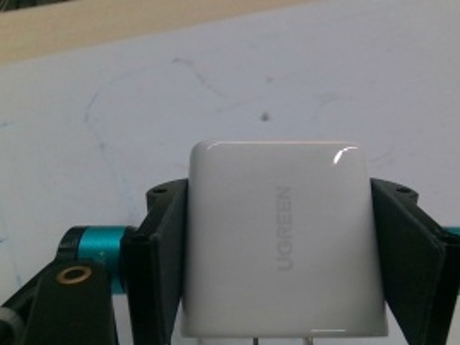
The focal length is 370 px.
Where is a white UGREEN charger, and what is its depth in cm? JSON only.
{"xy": [283, 274], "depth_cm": 9.2}
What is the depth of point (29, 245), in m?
0.163
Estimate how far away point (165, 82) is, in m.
0.223
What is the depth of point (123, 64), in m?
0.226
